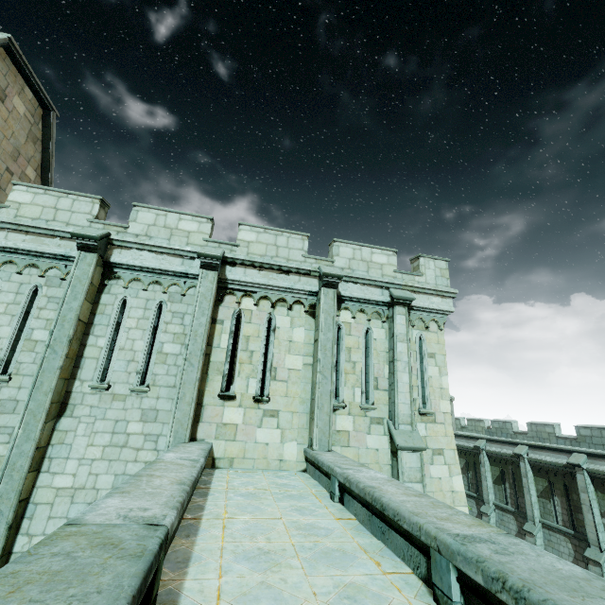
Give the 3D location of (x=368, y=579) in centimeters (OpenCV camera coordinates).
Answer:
(67, 284, 310)

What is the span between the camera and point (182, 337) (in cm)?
862

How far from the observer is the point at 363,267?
1037 centimetres

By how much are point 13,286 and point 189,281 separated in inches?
175

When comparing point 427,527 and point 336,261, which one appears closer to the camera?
point 427,527

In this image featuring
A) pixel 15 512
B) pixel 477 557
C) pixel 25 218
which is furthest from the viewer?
pixel 25 218

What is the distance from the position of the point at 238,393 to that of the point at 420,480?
5.49 metres

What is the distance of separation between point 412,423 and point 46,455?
30.9 ft

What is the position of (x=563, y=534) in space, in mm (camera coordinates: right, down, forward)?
(15486, 13749, 17922)

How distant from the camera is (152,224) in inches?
364

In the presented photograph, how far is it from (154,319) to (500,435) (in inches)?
1217

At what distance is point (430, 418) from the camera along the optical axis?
9.45 m

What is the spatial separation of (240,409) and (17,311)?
6.40 meters

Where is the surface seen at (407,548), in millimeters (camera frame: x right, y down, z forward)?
(1196, 2795, 3434)

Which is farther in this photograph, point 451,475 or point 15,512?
point 451,475

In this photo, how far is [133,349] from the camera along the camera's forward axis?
27.0 feet

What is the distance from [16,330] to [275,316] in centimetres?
677

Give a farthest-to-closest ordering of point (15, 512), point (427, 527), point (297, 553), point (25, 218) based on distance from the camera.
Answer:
point (25, 218)
point (15, 512)
point (297, 553)
point (427, 527)

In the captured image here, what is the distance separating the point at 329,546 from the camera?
3.77 metres

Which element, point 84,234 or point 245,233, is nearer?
point 84,234

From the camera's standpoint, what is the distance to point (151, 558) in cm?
203

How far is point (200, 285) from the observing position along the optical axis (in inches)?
340

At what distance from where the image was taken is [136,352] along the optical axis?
824 centimetres
